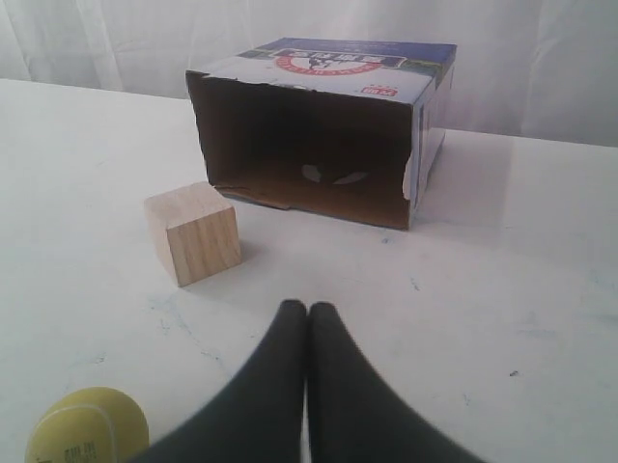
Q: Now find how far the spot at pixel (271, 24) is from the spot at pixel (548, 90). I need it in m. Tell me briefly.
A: The distance is about 0.439 m.
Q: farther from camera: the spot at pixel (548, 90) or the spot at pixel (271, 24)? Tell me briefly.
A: The spot at pixel (271, 24) is further.
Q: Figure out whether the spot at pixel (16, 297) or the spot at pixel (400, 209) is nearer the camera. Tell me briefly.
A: The spot at pixel (16, 297), by the look of it.
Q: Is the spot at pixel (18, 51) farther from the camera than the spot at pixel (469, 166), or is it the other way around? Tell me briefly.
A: That would be the spot at pixel (18, 51).
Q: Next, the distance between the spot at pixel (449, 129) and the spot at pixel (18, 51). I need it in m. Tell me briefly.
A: Just about 0.993 m.
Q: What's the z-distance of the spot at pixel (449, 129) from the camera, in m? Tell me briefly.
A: The camera is 0.730 m from the spot at pixel (449, 129).
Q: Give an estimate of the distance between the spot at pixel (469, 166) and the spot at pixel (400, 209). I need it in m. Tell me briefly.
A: My estimate is 0.150 m.
